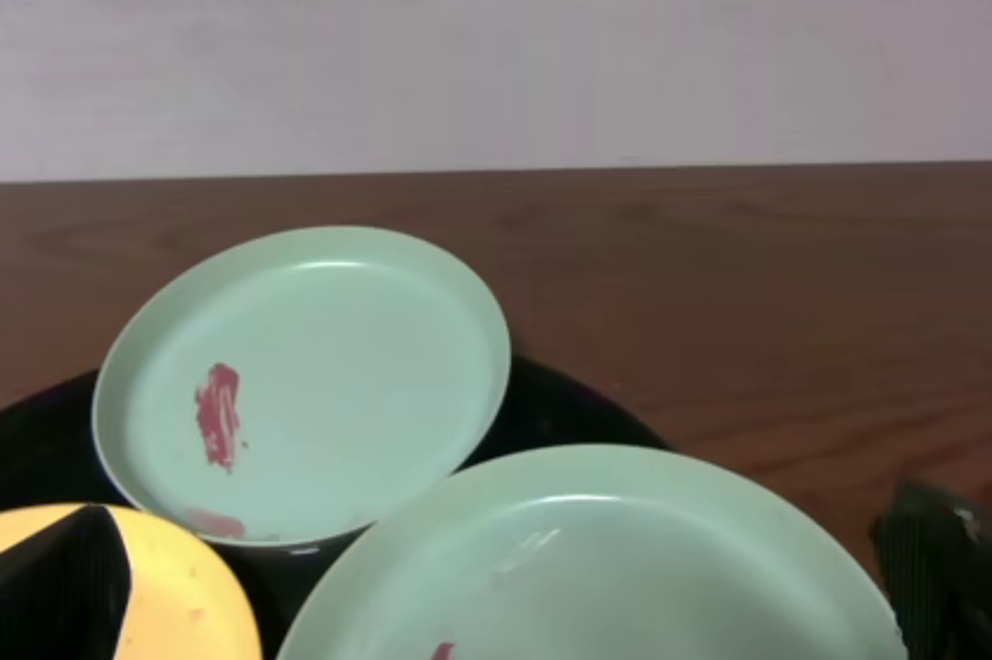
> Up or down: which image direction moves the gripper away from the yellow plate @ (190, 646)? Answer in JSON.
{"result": "up"}
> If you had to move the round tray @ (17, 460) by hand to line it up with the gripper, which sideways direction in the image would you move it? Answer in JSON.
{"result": "right"}
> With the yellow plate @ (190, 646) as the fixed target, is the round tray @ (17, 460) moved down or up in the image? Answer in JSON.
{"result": "down"}
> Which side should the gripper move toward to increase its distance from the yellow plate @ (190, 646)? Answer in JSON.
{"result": "right"}
